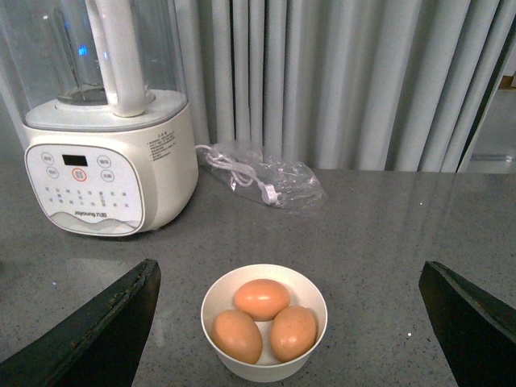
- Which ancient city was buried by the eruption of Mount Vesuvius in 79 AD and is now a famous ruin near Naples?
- That city was Pompeii.
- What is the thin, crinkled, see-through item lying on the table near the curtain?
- It looks like a clear plastic bag with a pale cord and plug in it.
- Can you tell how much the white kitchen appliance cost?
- No, I can't tell its price just from looking at it.
- How far forward must the end effector still travel before its fingertips draw level with the round white bowl seen at x=310, y=294?
- 156 mm.
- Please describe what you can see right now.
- I see a dark grey table with a white bowl holding three orange-brown egg-shaped objects, a white kitchen appliance with a clear jug, a bagged power cord, and a grey curtain behind, with dark gripper fingers at the edges.
